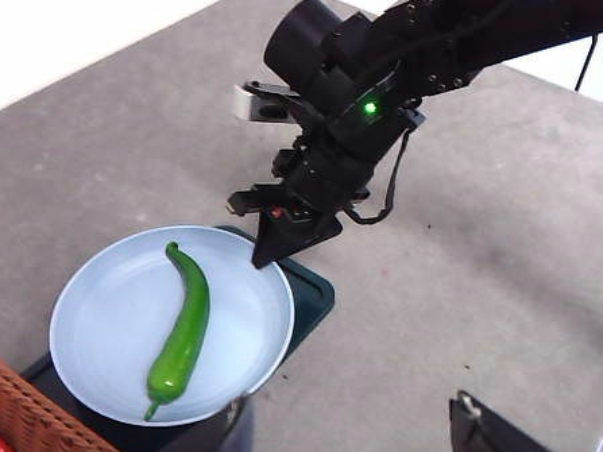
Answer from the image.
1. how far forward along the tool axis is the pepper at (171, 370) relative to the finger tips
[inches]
About 13.3 in.
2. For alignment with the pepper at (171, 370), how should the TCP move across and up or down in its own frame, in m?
The gripper should go 0.151 m left and 0.168 m down.
